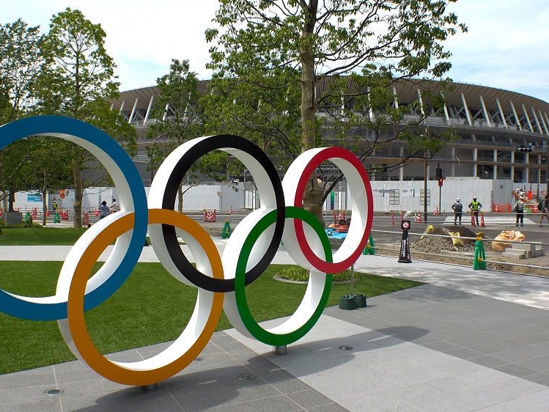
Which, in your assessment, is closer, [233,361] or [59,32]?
[233,361]

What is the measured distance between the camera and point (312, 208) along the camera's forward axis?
12572 millimetres

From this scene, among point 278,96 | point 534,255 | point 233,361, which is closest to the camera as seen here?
point 233,361

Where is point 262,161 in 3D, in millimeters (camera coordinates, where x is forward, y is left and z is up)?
(6522, 162, 577)

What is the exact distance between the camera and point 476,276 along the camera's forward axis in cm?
1348

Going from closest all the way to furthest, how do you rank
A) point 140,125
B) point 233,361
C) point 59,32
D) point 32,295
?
point 233,361 < point 32,295 < point 59,32 < point 140,125

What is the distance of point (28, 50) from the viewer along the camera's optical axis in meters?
21.9

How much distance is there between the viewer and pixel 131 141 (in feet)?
91.2

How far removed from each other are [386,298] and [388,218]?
31288 mm

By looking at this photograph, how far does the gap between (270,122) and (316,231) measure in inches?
243

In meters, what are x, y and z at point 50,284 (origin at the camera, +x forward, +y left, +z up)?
(11.40, 5.12, -1.78)

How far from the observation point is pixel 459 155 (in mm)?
70563

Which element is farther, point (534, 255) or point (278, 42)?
point (534, 255)

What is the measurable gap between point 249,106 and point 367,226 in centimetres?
634

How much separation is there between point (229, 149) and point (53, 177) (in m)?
34.0

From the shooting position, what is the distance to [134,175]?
5.40m

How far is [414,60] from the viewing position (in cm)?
1207

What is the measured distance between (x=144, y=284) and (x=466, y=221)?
2838 centimetres

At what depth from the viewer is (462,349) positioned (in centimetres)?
710

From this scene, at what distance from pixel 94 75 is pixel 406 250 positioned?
63.7 ft

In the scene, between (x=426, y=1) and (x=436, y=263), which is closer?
(x=426, y=1)

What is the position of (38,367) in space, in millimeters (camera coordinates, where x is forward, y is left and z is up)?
(6094, 2880, -1972)

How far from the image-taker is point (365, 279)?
1273 centimetres
